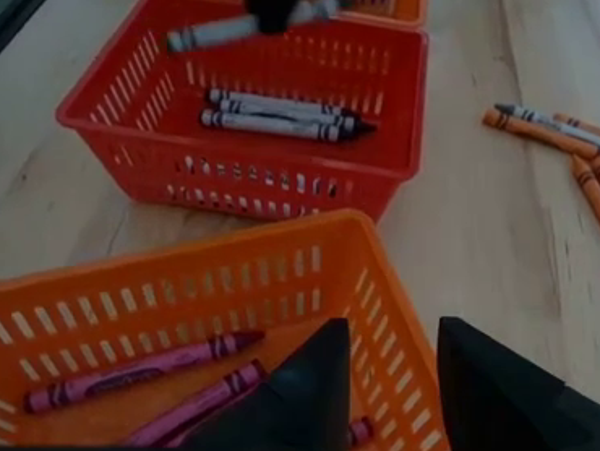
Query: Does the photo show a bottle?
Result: No.
